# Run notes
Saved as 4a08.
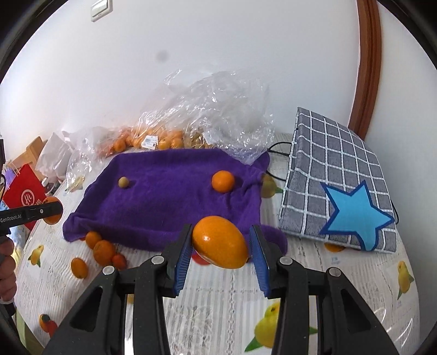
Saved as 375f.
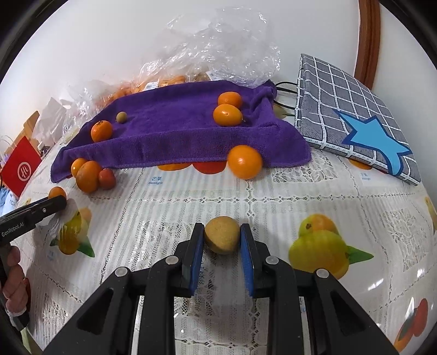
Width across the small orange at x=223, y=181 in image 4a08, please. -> I'd say 4.1 centimeters.
